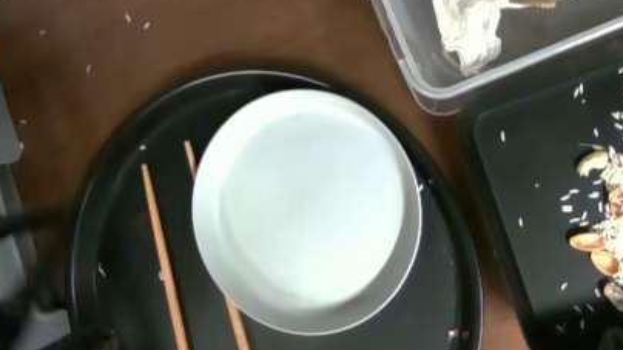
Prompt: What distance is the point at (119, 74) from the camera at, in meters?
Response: 0.467 m

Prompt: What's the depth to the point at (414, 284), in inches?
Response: 14.8 in

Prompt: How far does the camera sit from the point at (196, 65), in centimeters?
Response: 43.8 cm

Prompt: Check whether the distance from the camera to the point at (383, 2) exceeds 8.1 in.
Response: yes

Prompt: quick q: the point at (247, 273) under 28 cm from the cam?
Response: no

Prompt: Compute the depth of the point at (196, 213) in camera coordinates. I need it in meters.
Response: 0.419 m

